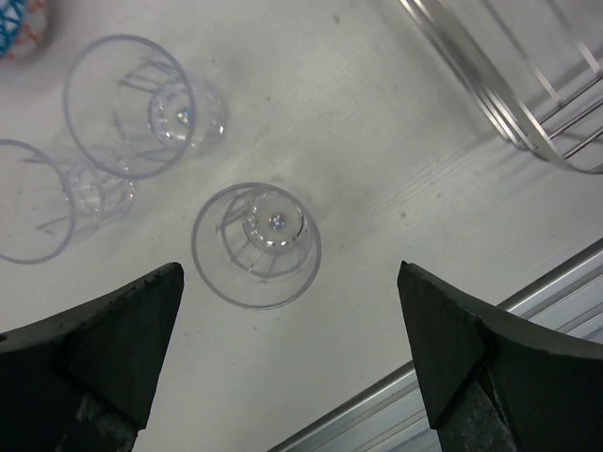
Please tell me the depth of the spot at [564, 213] as seen from the camera. In m, please.
0.292 m
What's the depth of the spot at [276, 234] in this frame in m?
0.319 m
Work out how far the spot at [254, 407] is from the spot at [221, 366]. In m, please.
0.054 m
